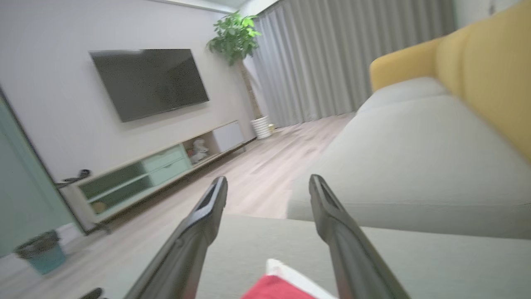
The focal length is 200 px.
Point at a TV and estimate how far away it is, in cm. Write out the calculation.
Location: (150, 77)
Opposite edges: (142, 49), (158, 113)
Apparent size = sqrt((158 - 142)^2 + (113 - 49)^2) = 66 px
Real size: about 75.5 cm
Depth = focal length * real size / apparent size = 200 * 75.5 / 66 = 228.8 cm
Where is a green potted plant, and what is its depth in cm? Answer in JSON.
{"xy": [233, 44], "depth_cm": 321.9}
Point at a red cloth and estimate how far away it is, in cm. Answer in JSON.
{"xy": [271, 287], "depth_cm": 20.1}
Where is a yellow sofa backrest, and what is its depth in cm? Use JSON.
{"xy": [483, 53], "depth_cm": 70.2}
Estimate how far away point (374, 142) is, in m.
0.709
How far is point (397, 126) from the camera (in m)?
0.786
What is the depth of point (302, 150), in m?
2.244
